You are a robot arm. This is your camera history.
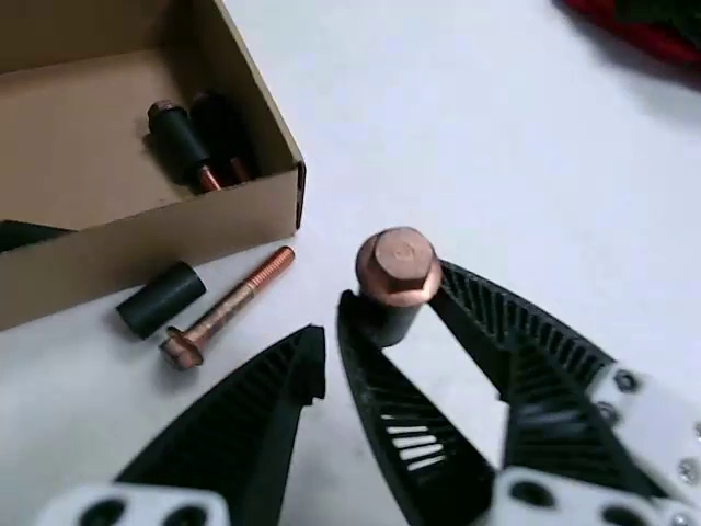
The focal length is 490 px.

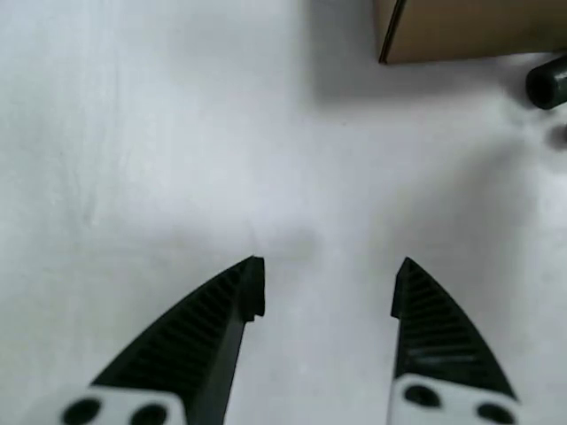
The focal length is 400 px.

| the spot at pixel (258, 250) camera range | 6.7 in |
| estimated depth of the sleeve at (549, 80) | 6.2 in |
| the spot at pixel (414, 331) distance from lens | 3.9 in |
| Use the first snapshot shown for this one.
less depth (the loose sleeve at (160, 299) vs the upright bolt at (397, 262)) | the upright bolt |
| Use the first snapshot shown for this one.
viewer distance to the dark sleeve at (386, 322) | 5.4 in |
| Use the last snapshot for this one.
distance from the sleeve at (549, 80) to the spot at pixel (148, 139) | 6.7 in |
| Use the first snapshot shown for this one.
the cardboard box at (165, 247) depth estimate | 8.8 in |
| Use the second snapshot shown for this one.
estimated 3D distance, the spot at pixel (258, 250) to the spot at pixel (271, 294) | 0.8 in |
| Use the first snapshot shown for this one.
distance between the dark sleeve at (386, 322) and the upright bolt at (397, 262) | 0.8 in |
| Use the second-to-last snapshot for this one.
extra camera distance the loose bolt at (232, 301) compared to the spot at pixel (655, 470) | 4.8 in |
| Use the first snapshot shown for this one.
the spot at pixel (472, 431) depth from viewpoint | 8.9 in |
